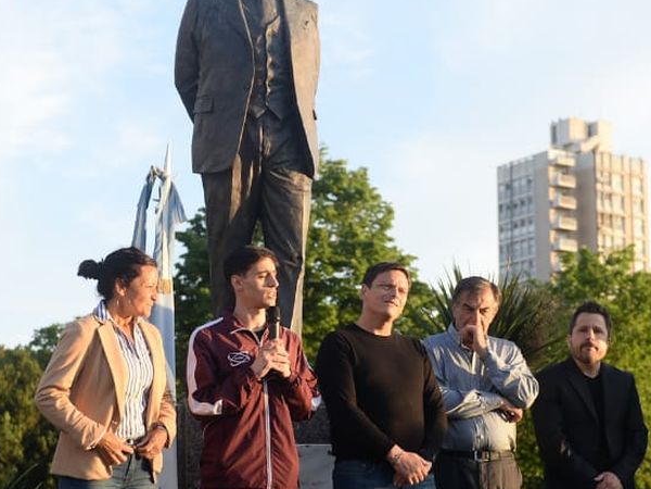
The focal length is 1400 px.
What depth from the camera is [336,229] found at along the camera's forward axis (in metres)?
31.3

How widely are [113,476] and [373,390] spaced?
1.14m

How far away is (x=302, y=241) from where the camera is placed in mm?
7293

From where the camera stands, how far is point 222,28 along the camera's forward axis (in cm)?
735

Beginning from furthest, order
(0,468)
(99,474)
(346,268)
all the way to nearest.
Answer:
(0,468) → (346,268) → (99,474)

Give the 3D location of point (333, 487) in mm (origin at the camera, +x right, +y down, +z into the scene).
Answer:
(35, 1045, 5991)

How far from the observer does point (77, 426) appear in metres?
5.34

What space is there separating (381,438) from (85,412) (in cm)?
120

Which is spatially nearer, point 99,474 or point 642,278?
point 99,474

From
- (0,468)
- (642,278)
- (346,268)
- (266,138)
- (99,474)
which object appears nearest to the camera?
(99,474)

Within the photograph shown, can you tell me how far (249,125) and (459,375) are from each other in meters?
1.86

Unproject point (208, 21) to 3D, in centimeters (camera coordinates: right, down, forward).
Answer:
(-61, -117, 739)

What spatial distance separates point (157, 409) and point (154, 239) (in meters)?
1.76

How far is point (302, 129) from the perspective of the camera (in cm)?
733

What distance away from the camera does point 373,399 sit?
19.1 ft

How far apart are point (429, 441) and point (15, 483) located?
5.96 meters

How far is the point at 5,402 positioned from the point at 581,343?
129 ft

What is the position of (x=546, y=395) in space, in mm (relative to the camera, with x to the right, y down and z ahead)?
(1060, 722, 6699)

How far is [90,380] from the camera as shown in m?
5.61

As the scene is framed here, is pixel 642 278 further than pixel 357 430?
Yes

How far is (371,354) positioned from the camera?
5.88 meters

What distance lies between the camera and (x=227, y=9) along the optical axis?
7.38m

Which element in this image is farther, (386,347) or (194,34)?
(194,34)
